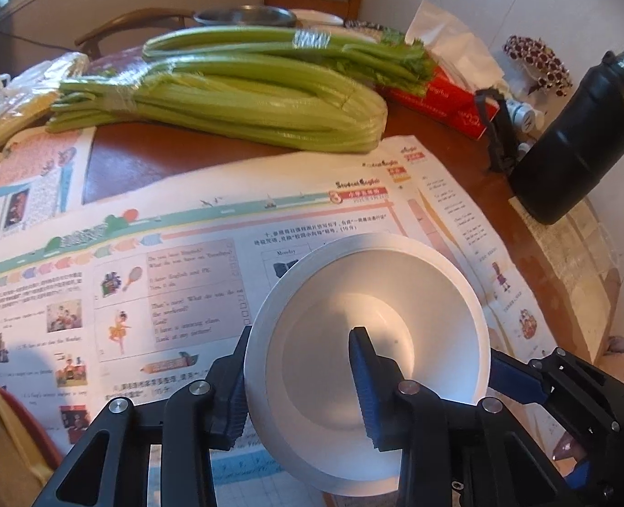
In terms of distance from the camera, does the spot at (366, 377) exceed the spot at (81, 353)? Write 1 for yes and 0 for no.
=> 0
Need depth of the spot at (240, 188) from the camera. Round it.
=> 21 cm.
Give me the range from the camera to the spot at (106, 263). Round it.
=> 16 cm.
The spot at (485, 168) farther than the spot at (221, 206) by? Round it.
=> 12 cm.
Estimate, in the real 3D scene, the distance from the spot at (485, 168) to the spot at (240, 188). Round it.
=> 32 cm.
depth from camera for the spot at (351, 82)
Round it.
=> 21 cm.
